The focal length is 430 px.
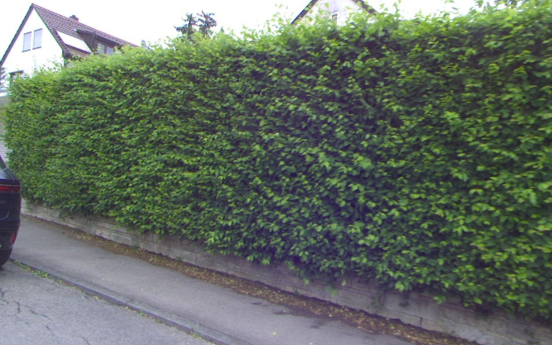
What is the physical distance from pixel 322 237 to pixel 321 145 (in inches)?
40.9

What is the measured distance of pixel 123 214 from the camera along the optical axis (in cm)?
702

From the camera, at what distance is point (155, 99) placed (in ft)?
21.1

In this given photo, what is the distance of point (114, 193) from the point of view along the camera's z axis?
285 inches

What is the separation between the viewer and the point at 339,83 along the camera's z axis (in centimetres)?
491

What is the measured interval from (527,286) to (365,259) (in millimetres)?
1567

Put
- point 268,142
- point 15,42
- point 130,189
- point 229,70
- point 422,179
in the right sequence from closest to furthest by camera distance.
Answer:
point 422,179 → point 268,142 → point 229,70 → point 130,189 → point 15,42

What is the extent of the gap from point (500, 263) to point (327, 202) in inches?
75.7

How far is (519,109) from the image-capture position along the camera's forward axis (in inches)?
152

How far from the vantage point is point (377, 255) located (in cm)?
462

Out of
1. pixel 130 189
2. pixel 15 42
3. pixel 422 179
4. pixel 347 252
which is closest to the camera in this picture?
pixel 422 179

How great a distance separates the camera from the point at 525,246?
3.81 m

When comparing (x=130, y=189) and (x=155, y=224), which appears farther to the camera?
(x=130, y=189)

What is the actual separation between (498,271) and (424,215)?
0.87 meters

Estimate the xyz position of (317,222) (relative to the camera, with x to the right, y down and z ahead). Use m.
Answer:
(0.49, 0.57, 5.03)

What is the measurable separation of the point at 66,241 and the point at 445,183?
643cm

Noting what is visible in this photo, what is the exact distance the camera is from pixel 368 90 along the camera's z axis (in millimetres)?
4724

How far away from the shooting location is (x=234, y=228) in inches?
228

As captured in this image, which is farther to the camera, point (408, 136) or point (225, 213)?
point (225, 213)

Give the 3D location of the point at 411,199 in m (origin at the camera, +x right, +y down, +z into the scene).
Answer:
(1.44, 0.28, 4.44)

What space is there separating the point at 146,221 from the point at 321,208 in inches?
126

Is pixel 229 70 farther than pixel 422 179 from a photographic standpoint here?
Yes

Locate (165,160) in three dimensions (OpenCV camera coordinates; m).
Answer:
(-1.61, -0.17, 6.31)
